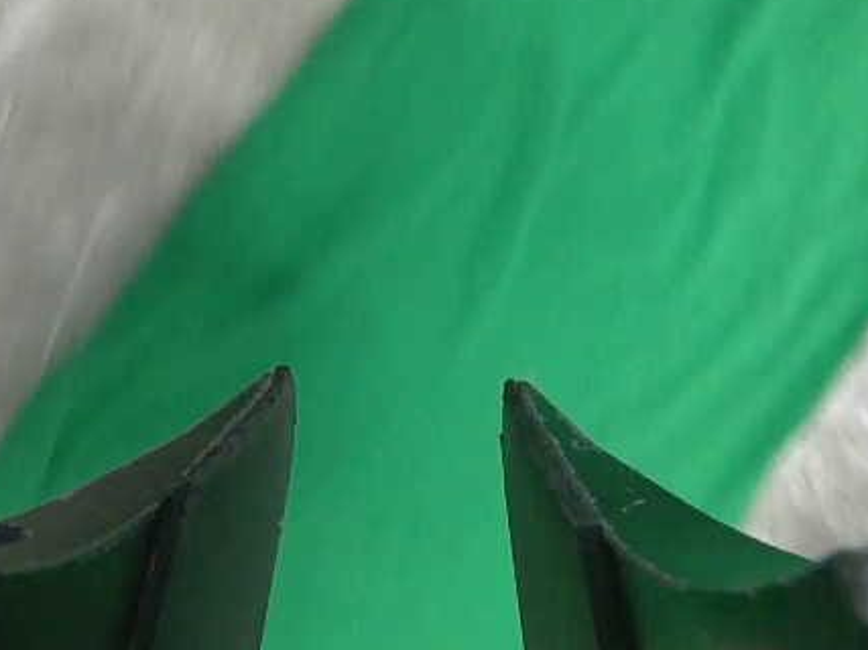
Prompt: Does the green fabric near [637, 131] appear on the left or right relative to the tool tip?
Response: right

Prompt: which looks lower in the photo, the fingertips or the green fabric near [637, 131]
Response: the fingertips

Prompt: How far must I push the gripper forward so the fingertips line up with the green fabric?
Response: 5.8 in

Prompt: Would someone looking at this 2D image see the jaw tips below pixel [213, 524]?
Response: no

